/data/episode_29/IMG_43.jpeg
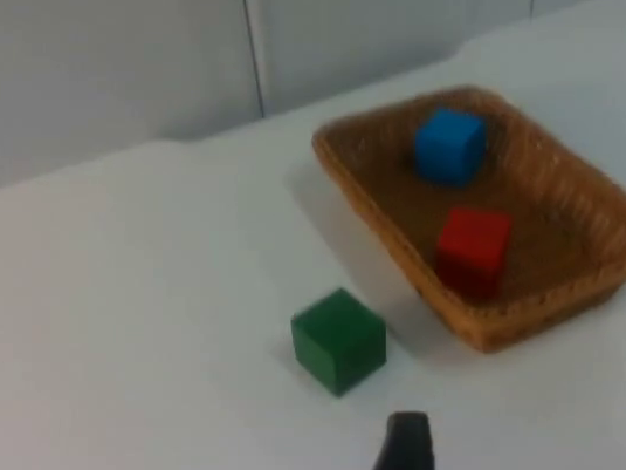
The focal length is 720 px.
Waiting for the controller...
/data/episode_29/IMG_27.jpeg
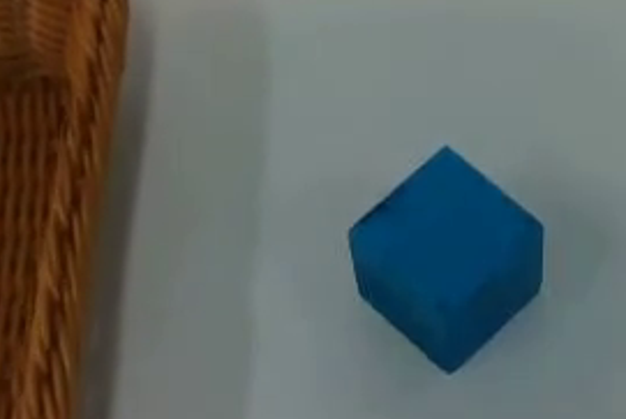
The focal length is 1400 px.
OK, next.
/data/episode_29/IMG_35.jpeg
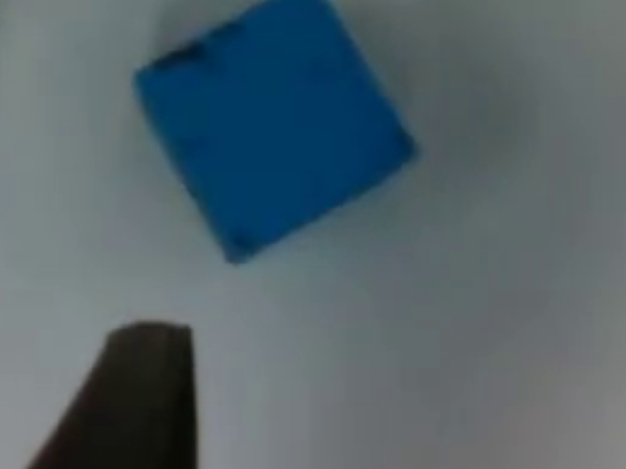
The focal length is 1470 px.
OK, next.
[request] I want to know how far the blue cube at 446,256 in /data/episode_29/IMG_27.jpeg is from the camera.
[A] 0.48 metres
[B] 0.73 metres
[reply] [A] 0.48 metres
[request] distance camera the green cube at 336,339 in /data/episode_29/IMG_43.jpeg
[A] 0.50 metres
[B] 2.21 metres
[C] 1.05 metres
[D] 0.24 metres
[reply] [A] 0.50 metres
